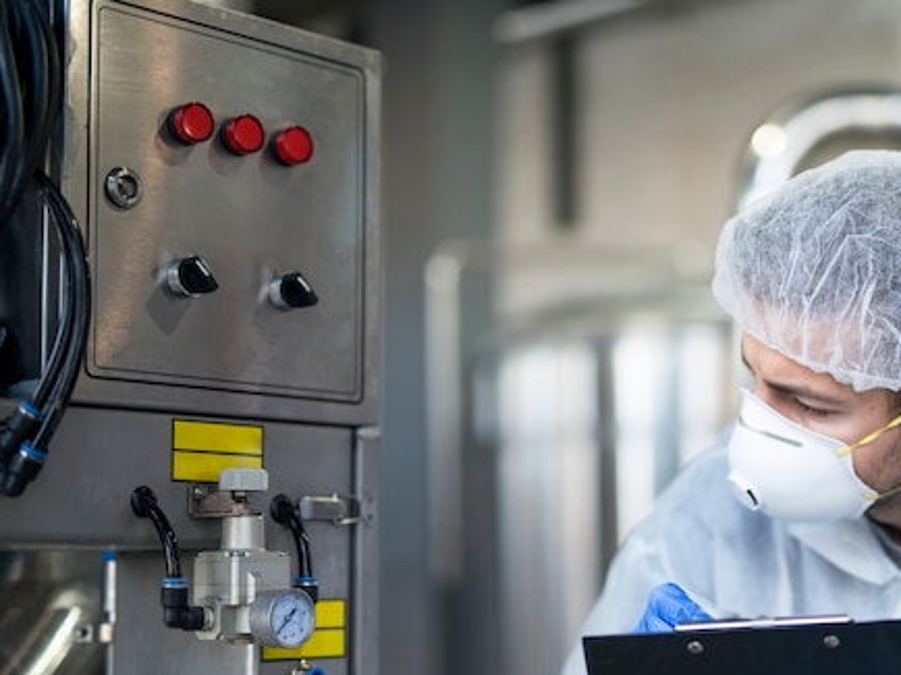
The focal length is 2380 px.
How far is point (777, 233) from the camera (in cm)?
171.1
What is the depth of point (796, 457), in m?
1.70
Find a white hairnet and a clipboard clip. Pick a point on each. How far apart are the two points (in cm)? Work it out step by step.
White hairnet: at (899, 277), depth ~ 167.9 cm
Clipboard clip: at (762, 624), depth ~ 151.0 cm
Difference in the image plane ~ 25.3 cm
Depth difference = 167.9 - 151.0 = 16.9 cm
Total distance = sqrt(difference in the image plane**2 + depth difference**2) = sqrt(25.3**2 + 16.9**2) = 30.4 cm
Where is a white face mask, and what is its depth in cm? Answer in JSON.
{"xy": [798, 466], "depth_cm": 169.6}
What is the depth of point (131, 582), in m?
1.62
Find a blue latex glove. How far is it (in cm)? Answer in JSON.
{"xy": [669, 609], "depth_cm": 165.8}
